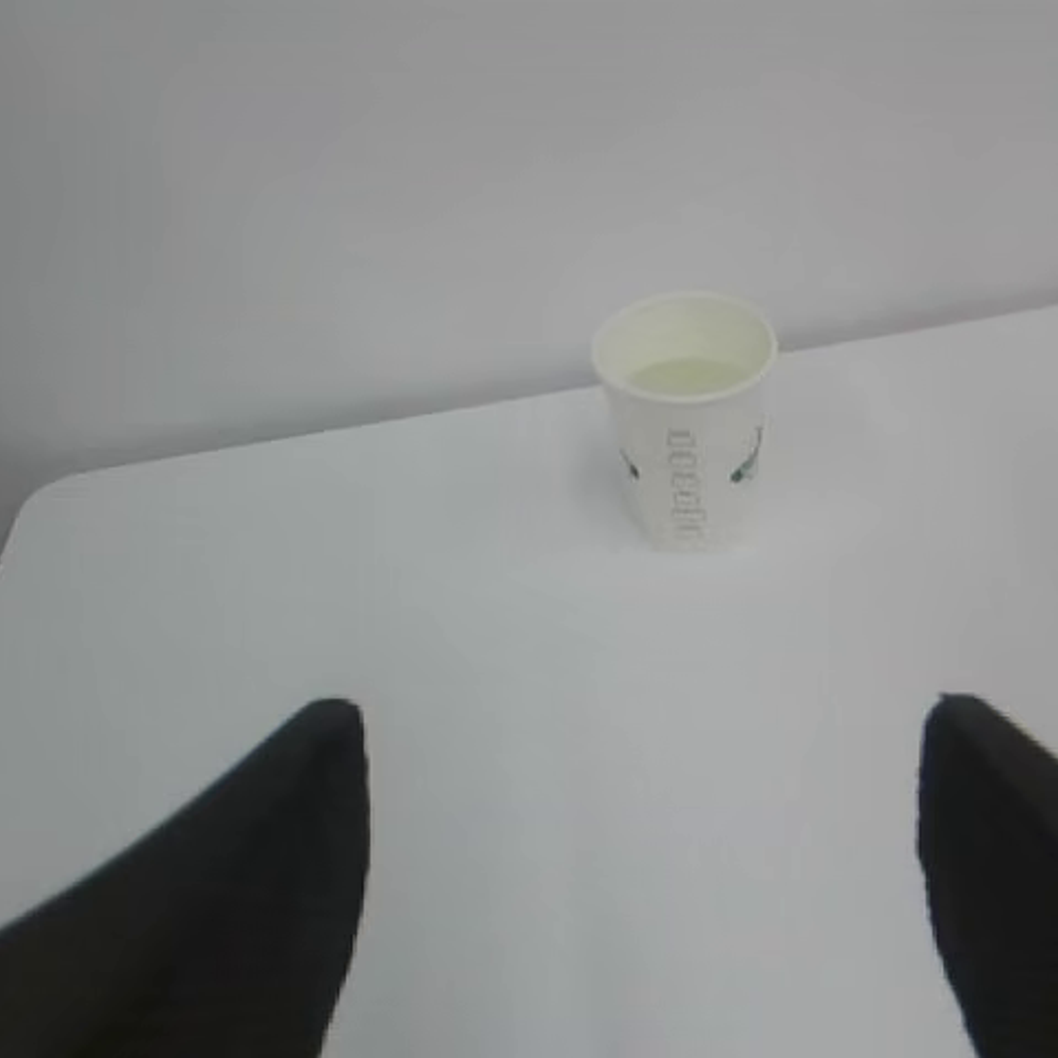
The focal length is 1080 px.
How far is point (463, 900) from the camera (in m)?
0.43
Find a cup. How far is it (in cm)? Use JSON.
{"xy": [686, 426], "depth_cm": 48.2}
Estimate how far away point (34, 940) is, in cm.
7.3
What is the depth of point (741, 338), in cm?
52.3
